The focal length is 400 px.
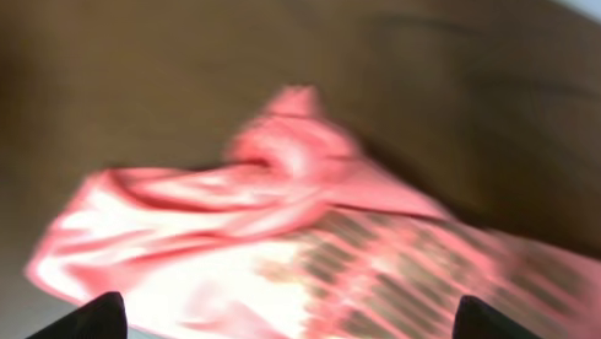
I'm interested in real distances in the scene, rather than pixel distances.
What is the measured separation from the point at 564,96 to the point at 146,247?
37.6 cm

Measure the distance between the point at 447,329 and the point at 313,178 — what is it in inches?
6.34

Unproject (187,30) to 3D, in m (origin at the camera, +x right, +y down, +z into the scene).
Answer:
(-0.095, -0.117, 0.333)

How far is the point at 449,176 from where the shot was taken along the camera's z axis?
33.5cm

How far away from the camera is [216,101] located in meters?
0.327

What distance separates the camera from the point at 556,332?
32.4cm

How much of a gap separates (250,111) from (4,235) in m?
0.214

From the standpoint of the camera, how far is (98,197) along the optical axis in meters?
0.307

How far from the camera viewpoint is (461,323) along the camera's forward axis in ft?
0.306

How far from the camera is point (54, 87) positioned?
31.7cm

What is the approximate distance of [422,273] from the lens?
1.053 feet

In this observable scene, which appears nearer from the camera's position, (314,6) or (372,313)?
(372,313)

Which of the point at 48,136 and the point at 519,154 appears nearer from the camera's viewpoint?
the point at 48,136

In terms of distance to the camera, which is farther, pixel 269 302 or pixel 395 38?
pixel 395 38

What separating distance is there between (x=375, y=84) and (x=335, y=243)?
0.138 meters

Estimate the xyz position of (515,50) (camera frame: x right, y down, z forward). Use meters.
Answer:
(0.189, -0.104, 0.356)

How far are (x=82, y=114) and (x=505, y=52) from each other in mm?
363

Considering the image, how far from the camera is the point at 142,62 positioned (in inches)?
12.85

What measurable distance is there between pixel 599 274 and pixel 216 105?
348 millimetres

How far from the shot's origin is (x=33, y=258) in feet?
0.973

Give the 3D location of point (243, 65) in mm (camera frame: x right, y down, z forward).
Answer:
(-48, -86, 333)
